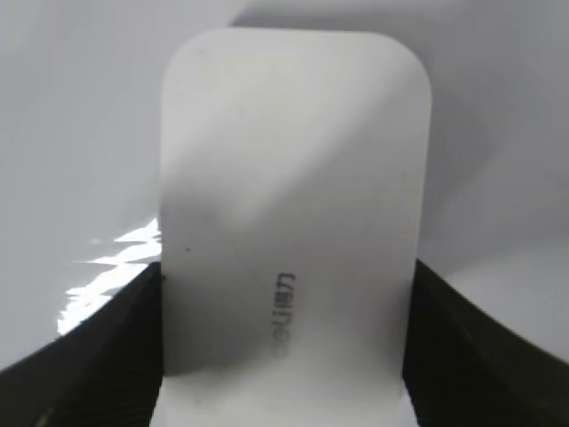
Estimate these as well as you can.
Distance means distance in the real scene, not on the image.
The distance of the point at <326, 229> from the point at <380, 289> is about 0.019 m.
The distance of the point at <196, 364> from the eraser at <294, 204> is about 0.046 m.
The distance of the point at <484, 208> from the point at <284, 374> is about 0.081 m.
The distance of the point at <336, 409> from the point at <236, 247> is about 0.047 m.
